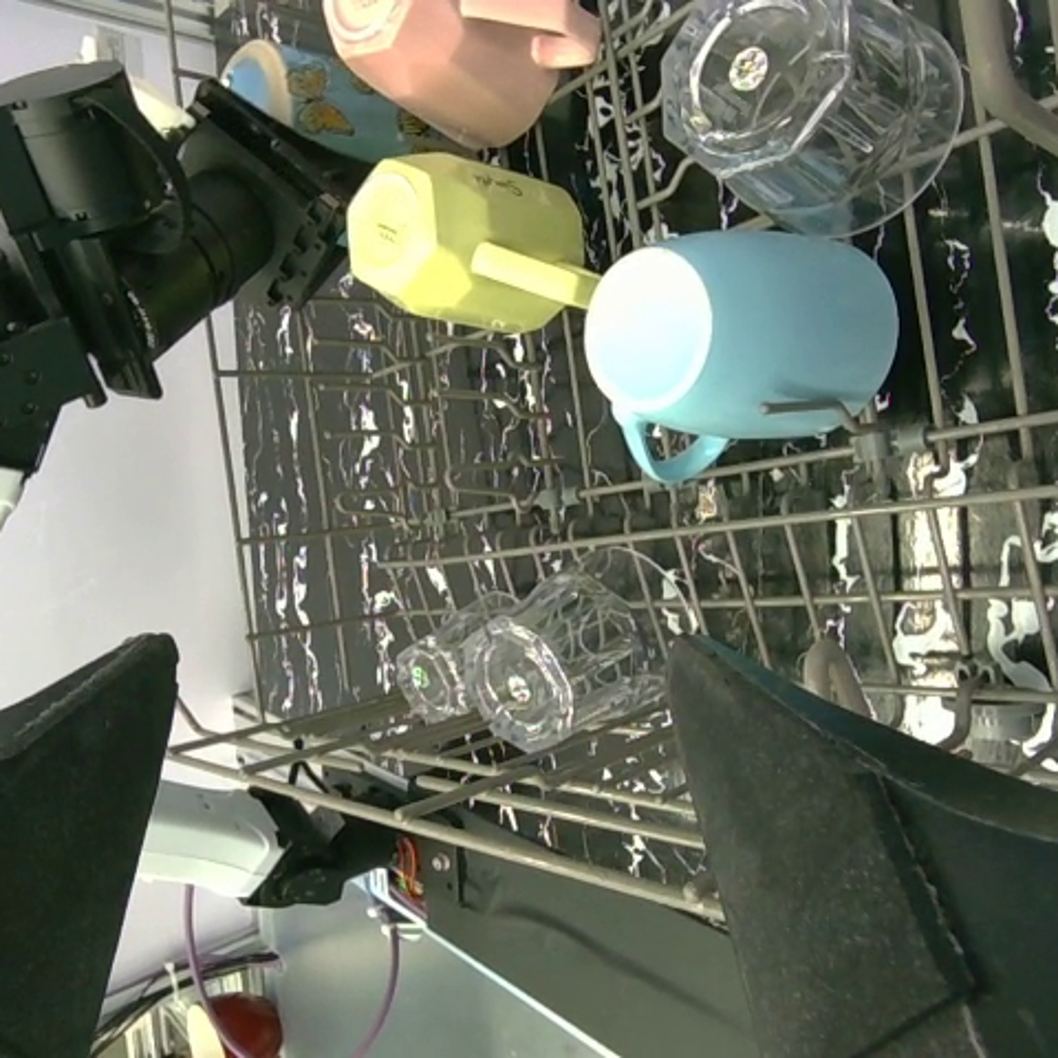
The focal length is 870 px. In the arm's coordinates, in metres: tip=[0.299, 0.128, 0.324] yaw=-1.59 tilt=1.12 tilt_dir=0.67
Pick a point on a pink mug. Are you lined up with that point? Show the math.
Pink mug: pixel (472, 67)
Spot straight below the gripper: (1055, 531)
Offset right in the image ≈ -0.219 m
Offset up in the image ≈ 0.221 m
Image right, in the arm's axes = (cos(yaw), sin(yaw)) = (cos(-1.59), sin(-1.59)) = (-0.019, -1.000)
Image up, in the arm's axes = (-sin(yaw), cos(yaw)) = (1.000, -0.019)
Move = offset right · image right + offset up · image up = -0.219 · (-0.019, -1.000) + 0.221 · (1.000, -0.019) = (0.225, 0.215) m
New position = tip + move = (0.299, 0.128) + (0.225, 0.215) = (0.524, 0.343) m
Length of the move = √(0.225² + 0.215²) = 0.311 m
Lined up (within 0.02 m)? 0.311 ≥ 0.02, so no
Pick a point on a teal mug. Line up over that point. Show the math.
Teal mug: pixel (311, 93)
Spot straight below the gripper: (1055, 531)
Offset right in the image ≈ -0.301 m
Offset up in the image ≈ 0.225 m
Image right, in the arm's axes = (cos(yaw), sin(yaw)) = (cos(-1.59), sin(-1.59)) = (-0.019, -1.000)
Image up, in the arm's axes = (-sin(yaw), cos(yaw)) = (1.000, -0.019)
Move = offset right · image right + offset up · image up = -0.301 · (-0.019, -1.000) + 0.225 · (1.000, -0.019) = (0.231, 0.297) m
New position = tip + move = (0.299, 0.128) + (0.231, 0.297) = (0.530, 0.425) m
Length of the move = √(0.231² + 0.297²) = 0.376 m
Lined up before the move (within 0.02 m)? 0.376 ≥ 0.02, so no
